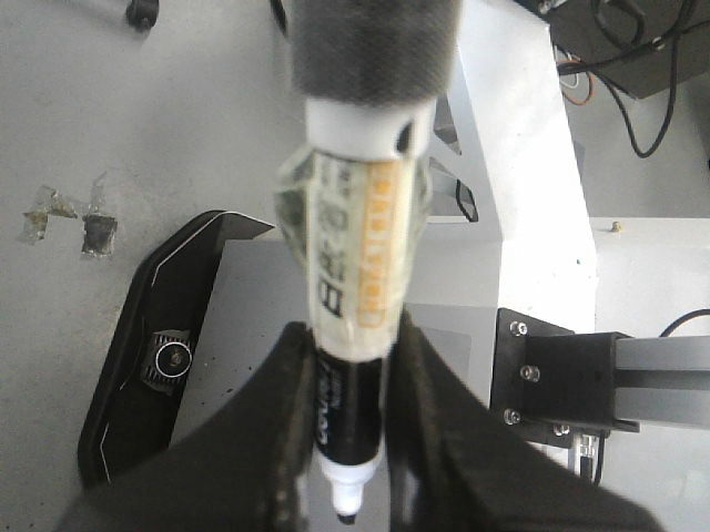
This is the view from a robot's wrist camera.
Order the point at (38, 355) and the point at (444, 159) by distance to the camera: which is closest? Reply in plain English.
Answer: Of the point at (38, 355) and the point at (444, 159), the shallower in depth is the point at (444, 159).
Distance of the point at (444, 159) relative to the point at (123, 367) in inches? Reply in plain English.
Answer: The distance from the point at (123, 367) to the point at (444, 159) is 23.9 in.
Tell me if the point at (7, 266) is beyond 80 in from the camera. Answer yes or no.
Answer: No.
I'd like the distance from the camera to the point at (336, 319). Answer in inches. Reply in plain English.
Answer: The depth at the point at (336, 319) is 3.9 in.
How distant is the point at (62, 131) from the point at (38, 355) in inches? Reply in plain English.
Answer: distance from the point at (38, 355) to the point at (62, 131) is roughly 14.6 in
Compute the depth of the point at (62, 131) in camera coordinates. Answer in inches. Reply in plain English.
Answer: The depth at the point at (62, 131) is 36.6 in.
What's the camera's distance to the point at (123, 367) in inches? Reply in plain English.
Answer: Seen from the camera, the point at (123, 367) lies at a depth of 32.1 in.
